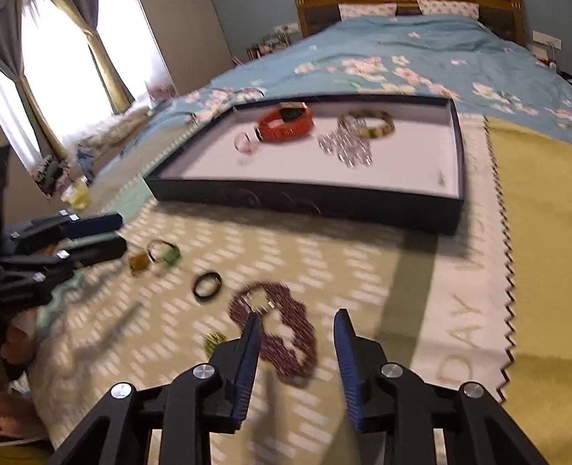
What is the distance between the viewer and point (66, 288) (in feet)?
0.75

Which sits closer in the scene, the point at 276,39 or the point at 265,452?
the point at 265,452

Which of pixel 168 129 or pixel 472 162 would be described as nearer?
pixel 472 162

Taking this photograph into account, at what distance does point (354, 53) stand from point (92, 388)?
1.02 m

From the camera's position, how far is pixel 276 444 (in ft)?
0.33

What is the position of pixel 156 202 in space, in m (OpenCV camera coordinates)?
(-0.148, -0.036, 0.292)

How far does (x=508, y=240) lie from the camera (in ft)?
0.46

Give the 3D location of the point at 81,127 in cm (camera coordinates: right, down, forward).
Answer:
(-182.8, -97.7, 185.6)

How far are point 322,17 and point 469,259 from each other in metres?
2.41

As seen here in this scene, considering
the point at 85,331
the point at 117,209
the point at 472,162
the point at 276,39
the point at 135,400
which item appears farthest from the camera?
the point at 276,39

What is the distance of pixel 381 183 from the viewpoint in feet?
0.69

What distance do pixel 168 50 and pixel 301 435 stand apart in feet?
9.09

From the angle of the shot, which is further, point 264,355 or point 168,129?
point 168,129

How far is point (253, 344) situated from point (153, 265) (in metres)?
0.15

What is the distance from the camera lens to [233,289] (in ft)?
0.57

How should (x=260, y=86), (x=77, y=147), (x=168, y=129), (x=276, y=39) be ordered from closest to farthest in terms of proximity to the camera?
(x=168, y=129), (x=260, y=86), (x=77, y=147), (x=276, y=39)

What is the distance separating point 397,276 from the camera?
150 mm

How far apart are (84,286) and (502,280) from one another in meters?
0.35

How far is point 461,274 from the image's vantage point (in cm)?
13.7

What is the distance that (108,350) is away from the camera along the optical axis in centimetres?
16.2

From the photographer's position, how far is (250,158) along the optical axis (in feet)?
0.96

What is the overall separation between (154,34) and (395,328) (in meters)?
2.74

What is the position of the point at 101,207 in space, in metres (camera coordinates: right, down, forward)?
(-0.271, -0.041, 0.341)
